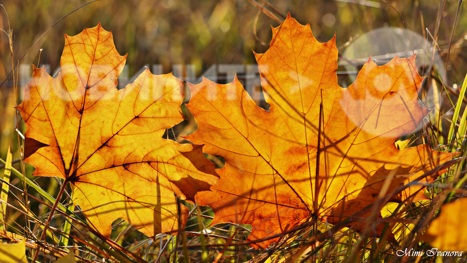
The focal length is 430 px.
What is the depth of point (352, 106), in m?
0.24
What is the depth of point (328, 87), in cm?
23.8
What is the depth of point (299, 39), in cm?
23.5
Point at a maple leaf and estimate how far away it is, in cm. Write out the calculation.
Position in the image: (311, 138)
Opposite edges: (189, 140), (428, 111)
Span in pixels = sqrt((428 - 189)^2 + (140 - 111)^2) = 241 px
Physical span ≈ 13.5 cm
Distance from the camera = focal length * physical span / span in pixels = 430 * 13.5 / 241 = 24.1 cm
